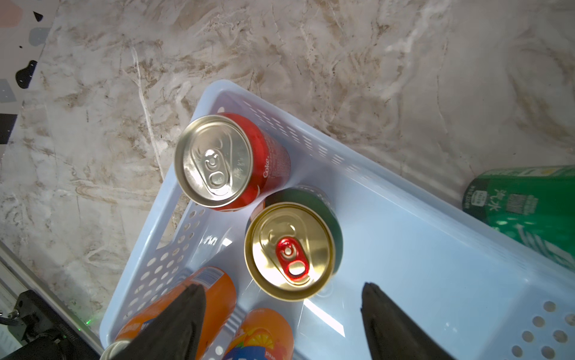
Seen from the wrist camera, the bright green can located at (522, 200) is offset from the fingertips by 16.4 centimeters right.
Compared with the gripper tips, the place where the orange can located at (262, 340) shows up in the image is lower.
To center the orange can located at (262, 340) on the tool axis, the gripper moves 2.0 centimeters left and 11.6 centimeters down.
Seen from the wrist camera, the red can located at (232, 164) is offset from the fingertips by 3.3 centimeters left.
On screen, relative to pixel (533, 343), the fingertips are higher.
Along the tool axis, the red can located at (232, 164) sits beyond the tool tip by 5.4 centimeters.
